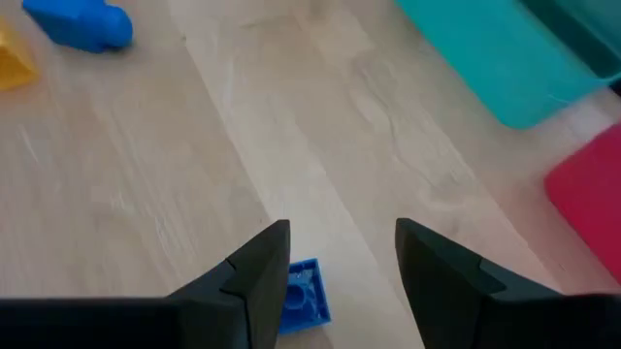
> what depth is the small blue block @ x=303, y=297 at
Somewhere near 0.159 m.
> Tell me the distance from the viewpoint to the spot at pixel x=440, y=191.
I'd estimate 0.212 m.
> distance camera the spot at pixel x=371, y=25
It's roughly 0.268 m from the lens.
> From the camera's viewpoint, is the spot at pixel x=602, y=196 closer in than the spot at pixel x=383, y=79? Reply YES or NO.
YES
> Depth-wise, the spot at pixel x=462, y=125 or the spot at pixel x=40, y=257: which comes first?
Going with the spot at pixel x=40, y=257.
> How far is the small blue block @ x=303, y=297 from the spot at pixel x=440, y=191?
They're about 0.116 m apart.
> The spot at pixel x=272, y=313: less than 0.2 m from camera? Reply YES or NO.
YES
